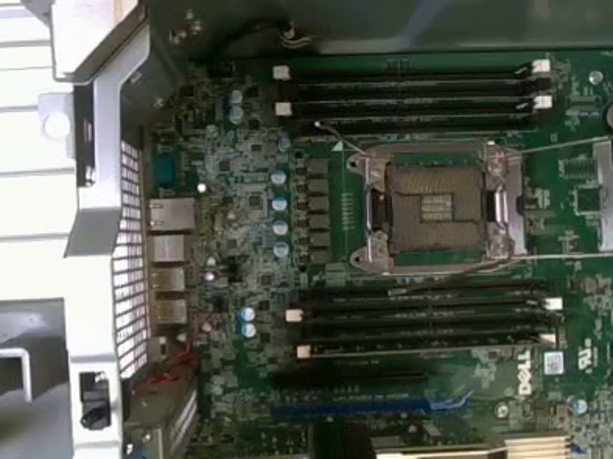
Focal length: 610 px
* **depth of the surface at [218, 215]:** 0.36 m
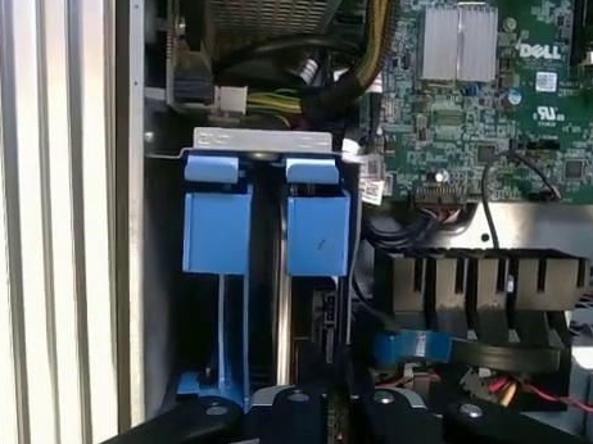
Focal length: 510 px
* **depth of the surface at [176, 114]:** 0.19 m
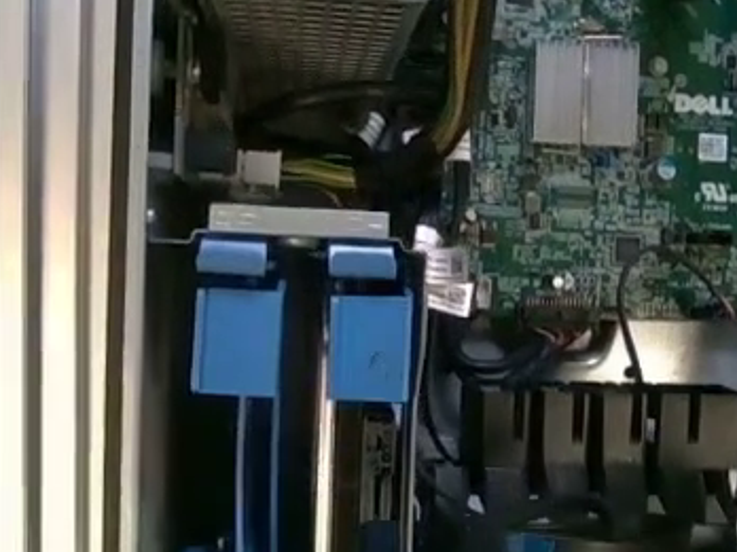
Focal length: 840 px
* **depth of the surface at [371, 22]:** 0.22 m
